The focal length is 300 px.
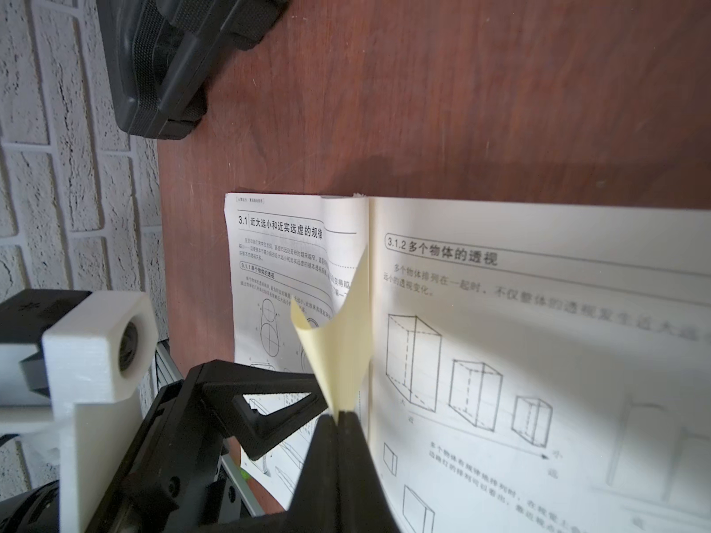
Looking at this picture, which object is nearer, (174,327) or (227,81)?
(227,81)

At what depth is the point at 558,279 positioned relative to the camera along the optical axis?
0.098 m

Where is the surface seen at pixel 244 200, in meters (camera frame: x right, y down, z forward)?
(-0.093, -0.051, 0.243)

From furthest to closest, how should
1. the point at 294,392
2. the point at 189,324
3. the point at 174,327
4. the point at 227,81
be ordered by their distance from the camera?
the point at 174,327, the point at 189,324, the point at 227,81, the point at 294,392

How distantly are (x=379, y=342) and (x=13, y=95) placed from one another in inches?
21.14

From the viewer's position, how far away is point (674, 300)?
0.269ft

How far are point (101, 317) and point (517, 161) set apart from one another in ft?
0.528

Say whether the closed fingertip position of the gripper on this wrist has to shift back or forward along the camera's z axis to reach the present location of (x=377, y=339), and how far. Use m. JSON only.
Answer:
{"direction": "forward", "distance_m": 0.058}

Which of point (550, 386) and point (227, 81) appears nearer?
point (550, 386)

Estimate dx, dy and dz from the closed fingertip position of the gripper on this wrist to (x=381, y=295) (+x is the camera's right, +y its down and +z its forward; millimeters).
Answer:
(16, -36, 52)

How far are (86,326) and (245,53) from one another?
0.683 feet

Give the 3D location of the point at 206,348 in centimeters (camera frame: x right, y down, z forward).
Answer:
(-18.6, 9.6, 36.5)

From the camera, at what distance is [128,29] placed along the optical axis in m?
0.219

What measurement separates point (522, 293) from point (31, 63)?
1.917 ft

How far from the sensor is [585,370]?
97 mm

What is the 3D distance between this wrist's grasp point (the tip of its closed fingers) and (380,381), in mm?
65

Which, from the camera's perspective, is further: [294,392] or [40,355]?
[294,392]

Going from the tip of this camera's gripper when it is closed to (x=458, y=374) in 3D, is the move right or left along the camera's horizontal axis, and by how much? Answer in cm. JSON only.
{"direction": "right", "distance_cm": 4.7}

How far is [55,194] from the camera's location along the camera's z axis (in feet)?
1.311

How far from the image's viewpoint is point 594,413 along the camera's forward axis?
0.098 metres

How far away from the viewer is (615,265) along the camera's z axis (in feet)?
0.291

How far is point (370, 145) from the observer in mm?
154

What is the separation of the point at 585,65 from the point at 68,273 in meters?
0.615

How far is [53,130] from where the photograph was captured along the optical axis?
0.383 meters

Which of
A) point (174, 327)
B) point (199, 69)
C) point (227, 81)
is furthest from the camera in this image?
point (174, 327)

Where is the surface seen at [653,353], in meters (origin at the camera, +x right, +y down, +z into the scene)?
(0.081, 0.022, 0.086)

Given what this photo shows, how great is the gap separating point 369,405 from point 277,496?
184 millimetres
